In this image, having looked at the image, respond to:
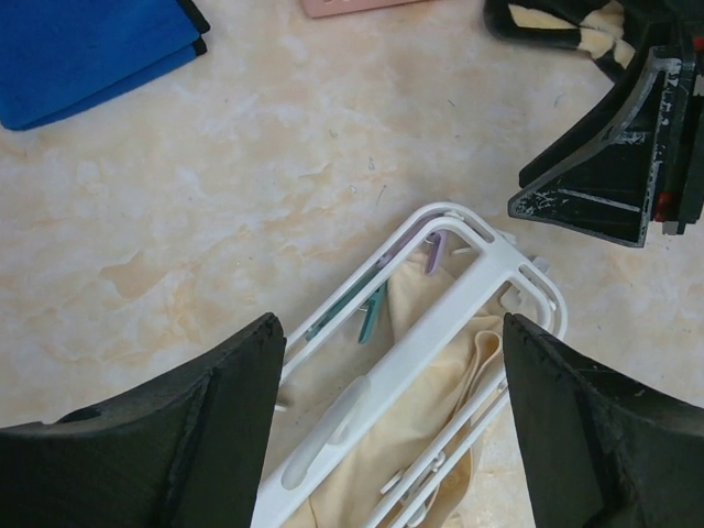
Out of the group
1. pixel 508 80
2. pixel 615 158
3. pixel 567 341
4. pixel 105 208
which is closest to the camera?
pixel 615 158

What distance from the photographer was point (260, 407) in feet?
0.41

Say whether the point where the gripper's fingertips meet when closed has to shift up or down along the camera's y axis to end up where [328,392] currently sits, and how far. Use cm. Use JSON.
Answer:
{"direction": "down", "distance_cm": 7.2}

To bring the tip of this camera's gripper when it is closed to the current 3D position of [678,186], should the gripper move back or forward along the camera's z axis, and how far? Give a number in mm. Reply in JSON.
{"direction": "forward", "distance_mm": 78}

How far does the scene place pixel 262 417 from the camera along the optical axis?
12.8 centimetres

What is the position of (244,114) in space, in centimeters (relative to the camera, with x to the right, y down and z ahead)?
(-8.0, -11.2, 36.6)

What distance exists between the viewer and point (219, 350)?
11.2 cm

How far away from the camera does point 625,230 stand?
25.2cm

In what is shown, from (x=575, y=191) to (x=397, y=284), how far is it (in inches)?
5.42

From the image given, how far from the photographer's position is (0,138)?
0.34 m

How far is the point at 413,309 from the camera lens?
0.34m

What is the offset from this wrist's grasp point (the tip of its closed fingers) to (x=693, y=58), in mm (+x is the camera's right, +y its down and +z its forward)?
(132, -107, 40)

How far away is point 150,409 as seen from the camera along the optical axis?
0.08m

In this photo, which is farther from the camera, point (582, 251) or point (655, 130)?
point (582, 251)

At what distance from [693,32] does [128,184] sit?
0.35 m

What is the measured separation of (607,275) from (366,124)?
0.786ft

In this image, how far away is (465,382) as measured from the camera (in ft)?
1.06

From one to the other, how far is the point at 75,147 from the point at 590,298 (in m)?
0.41

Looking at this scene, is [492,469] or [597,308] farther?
[597,308]

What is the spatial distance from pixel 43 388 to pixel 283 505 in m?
0.17

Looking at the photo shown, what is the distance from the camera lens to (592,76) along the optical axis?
1.378 ft

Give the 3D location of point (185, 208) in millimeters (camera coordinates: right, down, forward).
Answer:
(-117, -39, 348)

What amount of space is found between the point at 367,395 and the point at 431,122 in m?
0.22

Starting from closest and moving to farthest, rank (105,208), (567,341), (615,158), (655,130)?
(655,130)
(615,158)
(105,208)
(567,341)

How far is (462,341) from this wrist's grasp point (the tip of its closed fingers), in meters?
0.20

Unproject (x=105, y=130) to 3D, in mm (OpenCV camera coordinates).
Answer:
(-173, -94, 349)

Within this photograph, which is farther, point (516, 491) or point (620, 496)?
point (516, 491)
